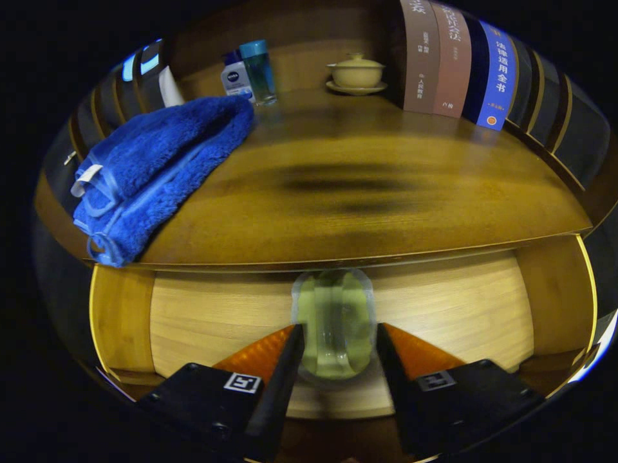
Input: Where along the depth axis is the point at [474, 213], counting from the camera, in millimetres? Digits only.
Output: 88
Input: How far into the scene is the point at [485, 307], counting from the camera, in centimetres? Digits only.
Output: 14.1
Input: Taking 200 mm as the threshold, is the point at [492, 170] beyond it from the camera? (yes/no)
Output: No.
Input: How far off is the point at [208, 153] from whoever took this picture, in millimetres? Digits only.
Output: 141
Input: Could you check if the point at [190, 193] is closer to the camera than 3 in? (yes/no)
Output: No.
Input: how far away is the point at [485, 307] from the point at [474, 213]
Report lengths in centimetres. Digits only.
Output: 14.0
